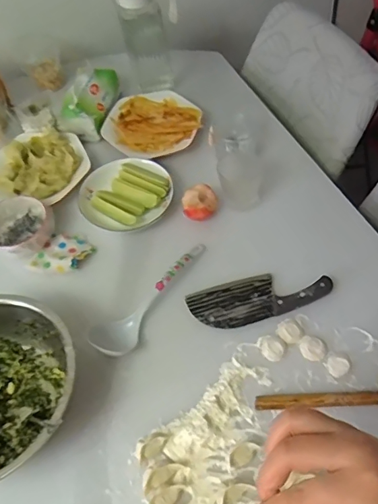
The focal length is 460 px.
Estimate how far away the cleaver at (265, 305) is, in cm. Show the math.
Edge pixels: (192, 316), (331, 279)
True span ≈ 24.2 cm
Apparent span = √((331 - 192)² + (316 - 279)²) = 144 px
Depth = focal length · true span / apparent span = 460 · 24.2 / 144 = 77.3 cm
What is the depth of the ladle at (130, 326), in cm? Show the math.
Edge pixels: (89, 343), (206, 248)
True span ≈ 24.9 cm
Apparent span = √((206 - 89)² + (343 - 248)²) = 151 px
Depth = focal length · true span / apparent span = 460 · 24.9 / 151 = 75.9 cm
